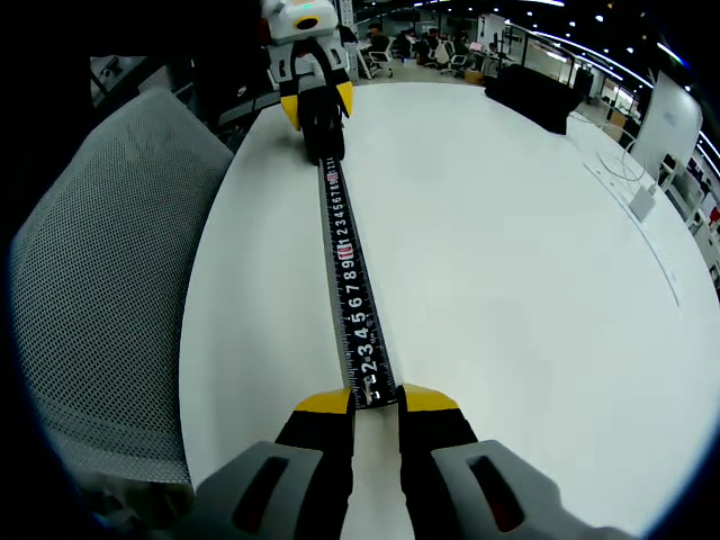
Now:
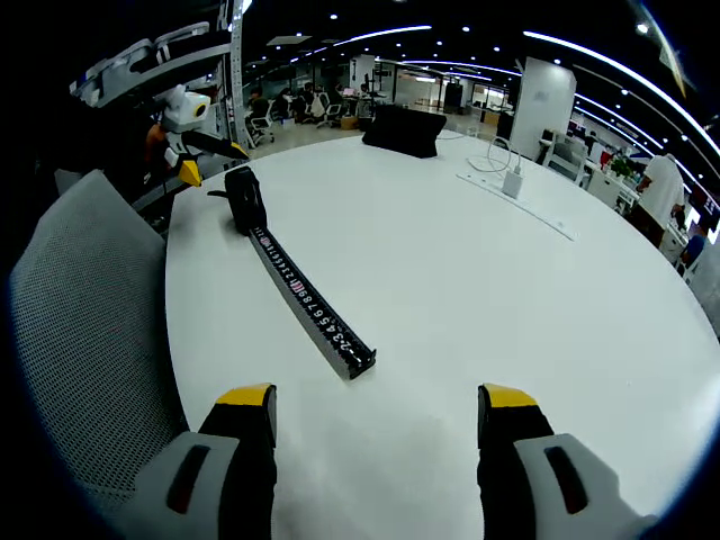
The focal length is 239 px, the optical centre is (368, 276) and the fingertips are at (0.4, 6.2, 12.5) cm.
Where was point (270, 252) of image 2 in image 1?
[332, 193]
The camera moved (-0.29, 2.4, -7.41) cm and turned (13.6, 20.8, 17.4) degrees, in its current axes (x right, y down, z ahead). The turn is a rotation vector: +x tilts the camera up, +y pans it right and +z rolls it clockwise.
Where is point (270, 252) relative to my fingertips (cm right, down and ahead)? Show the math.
In image 1: (332, 193)
Lens distortion: too large to triangulate
Depth ≈ 25.8 cm
Right of the camera ≈ -11.3 cm
Down from the camera ≈ -2.7 cm
Offset = (right, down, depth) − fingertips = (-11.3, -2.7, 25.8) − (0.4, 6.2, 12.5) = (-11.7, -8.9, 13.3) cm
Between the fingers? no
